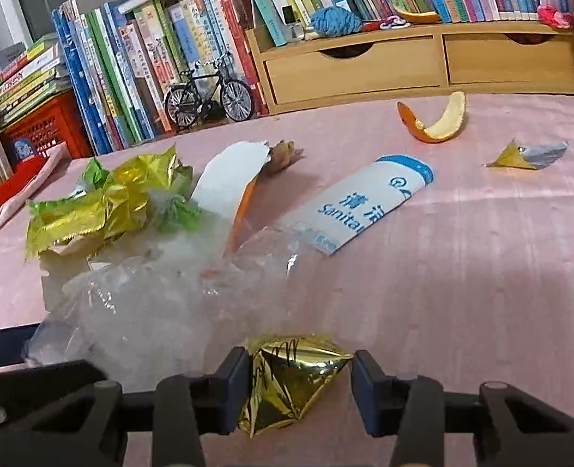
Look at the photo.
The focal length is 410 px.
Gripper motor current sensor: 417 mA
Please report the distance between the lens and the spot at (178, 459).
2.3 inches
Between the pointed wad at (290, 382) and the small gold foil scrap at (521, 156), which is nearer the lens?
the pointed wad
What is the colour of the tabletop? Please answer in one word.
Pink
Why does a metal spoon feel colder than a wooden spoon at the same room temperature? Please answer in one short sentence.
Metal conducts heat away from the hand more quickly than wood does.
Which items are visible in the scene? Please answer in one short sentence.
The scene contains crumpled foil, clear plastic film, assorted wrappers, books, a miniature bicycle and wooden drawers.
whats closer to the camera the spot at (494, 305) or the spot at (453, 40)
the spot at (494, 305)
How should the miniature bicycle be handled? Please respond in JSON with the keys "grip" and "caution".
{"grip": "Hold it gently by the frame", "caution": "Avoid bending the thin wheels or handlebars"}
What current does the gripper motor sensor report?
It reports 417 mA.
